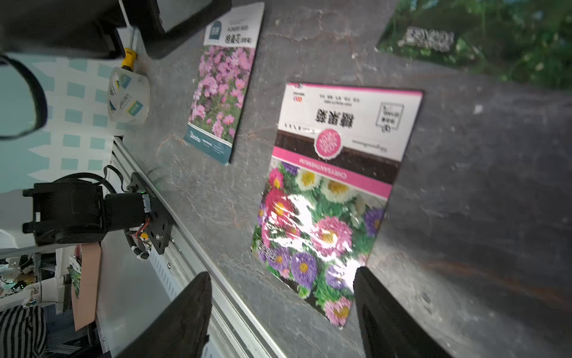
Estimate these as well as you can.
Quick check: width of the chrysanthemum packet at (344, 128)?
110 mm.
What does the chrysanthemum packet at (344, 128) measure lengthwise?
174 mm.
